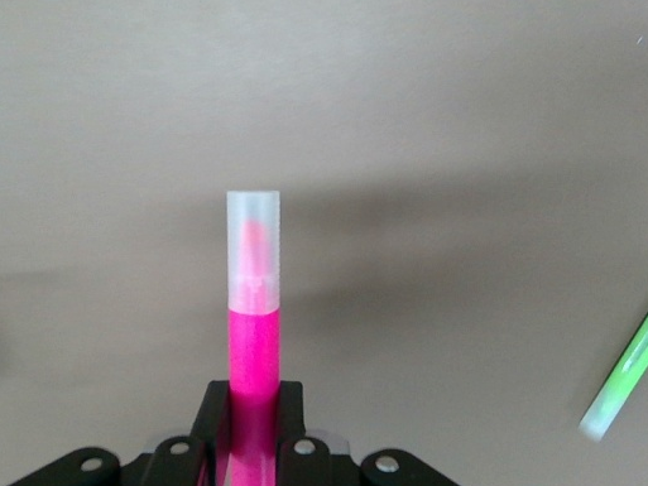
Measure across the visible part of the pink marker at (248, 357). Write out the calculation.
True span ≈ 1.5 cm
Endpoints: (230, 358), (278, 357)
Span in pixels = √((278 - 230)² + (358 - 357)²) = 48 px
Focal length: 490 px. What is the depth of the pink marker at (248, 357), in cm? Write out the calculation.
Distance = focal length × true span / span in pixels = 490 × 1.5 / 48 = 15.3 cm
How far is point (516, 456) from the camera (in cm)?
36.3
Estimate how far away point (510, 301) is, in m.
0.34
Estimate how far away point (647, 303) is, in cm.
33.2
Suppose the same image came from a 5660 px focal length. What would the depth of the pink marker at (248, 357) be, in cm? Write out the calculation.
Distance = focal length × true span / span in pixels = 5660 × 1.5 / 48 = 176.9 cm
